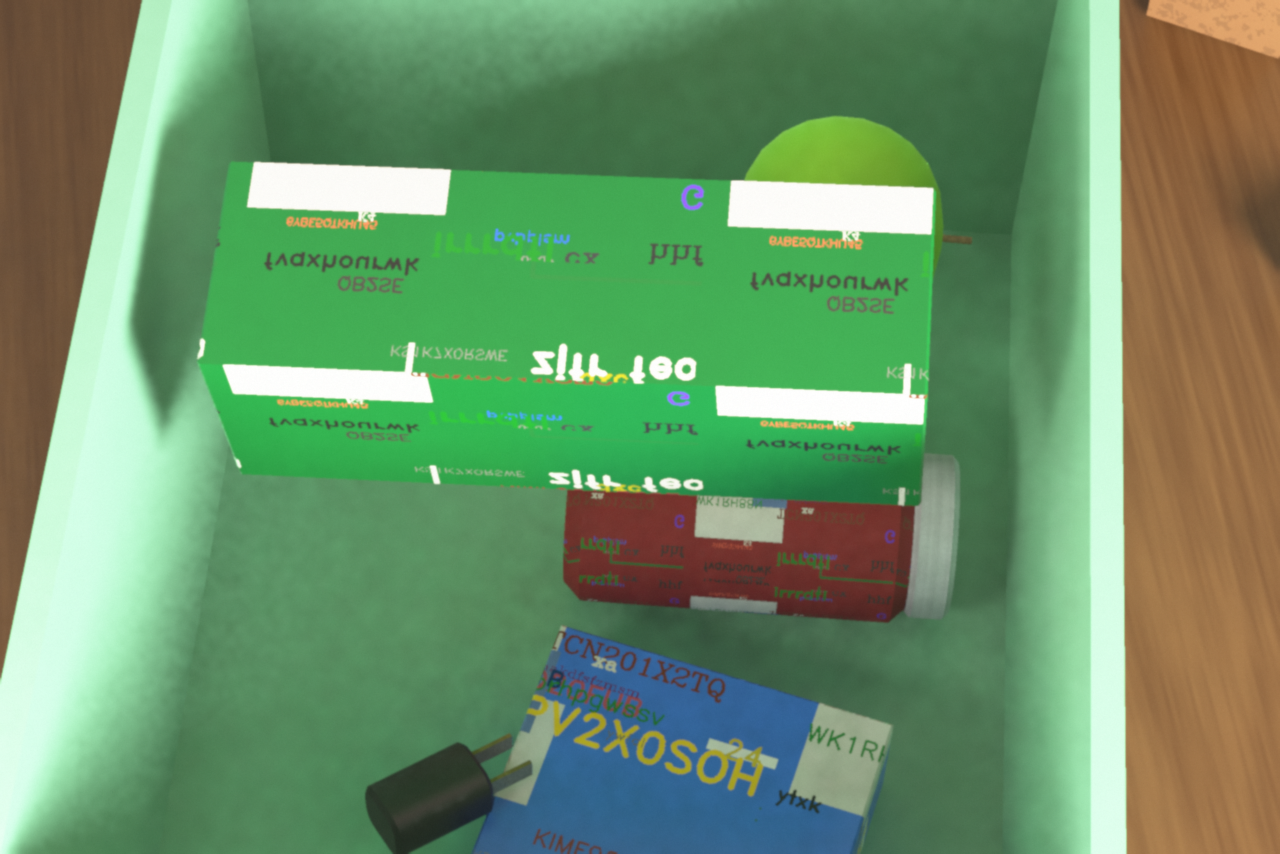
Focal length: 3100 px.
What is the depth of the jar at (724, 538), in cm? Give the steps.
Actual size: about 13.2 cm
Opposite edges: (564, 538), (957, 538)
Size in pixels = 957 - 564 = 393 px
Distance = focal length * actual size / size in pixels = 3100 * 13.2 / 393 = 104.1 cm
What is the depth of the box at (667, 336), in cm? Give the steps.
Actual size: about 21.1 cm
Opposite edges: (204, 317), (929, 347)
Size in pixels = sqrt((929 - 204)^2 + (347 - 317)^2) = 726 px
Distance = focal length * actual size / size in pixels = 3100 * 21.1 / 726 = 90.1 cm
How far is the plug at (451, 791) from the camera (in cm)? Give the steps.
Actual size: about 2.5 cm
Opposite edges: (432, 754), (467, 823)
Size in pixels = sqrt((467 - 432)^2 + (823 - 754)^2) = 77 px
Distance = focal length * actual size / size in pixels = 3100 * 2.5 / 77 = 100.6 cm
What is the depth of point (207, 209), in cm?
104.3
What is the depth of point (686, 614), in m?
1.089
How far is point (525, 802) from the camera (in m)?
1.000
